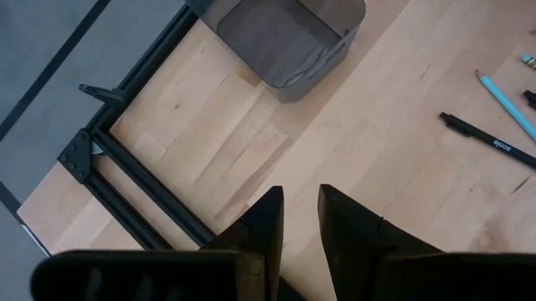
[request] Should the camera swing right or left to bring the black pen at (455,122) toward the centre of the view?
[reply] right
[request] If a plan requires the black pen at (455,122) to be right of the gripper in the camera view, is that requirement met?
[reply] yes
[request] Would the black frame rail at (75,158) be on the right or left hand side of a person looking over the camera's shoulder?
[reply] left
